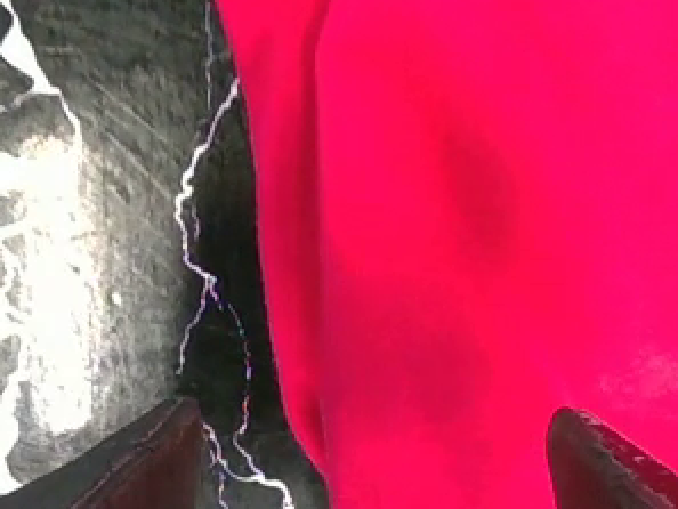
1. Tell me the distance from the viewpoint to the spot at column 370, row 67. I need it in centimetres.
Approx. 15.0 centimetres.
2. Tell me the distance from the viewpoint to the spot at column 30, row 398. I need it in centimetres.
Approx. 17.7 centimetres.
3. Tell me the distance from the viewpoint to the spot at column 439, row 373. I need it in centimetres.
Approx. 16.0 centimetres.
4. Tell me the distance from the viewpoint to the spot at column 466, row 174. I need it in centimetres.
Approx. 15.9 centimetres.
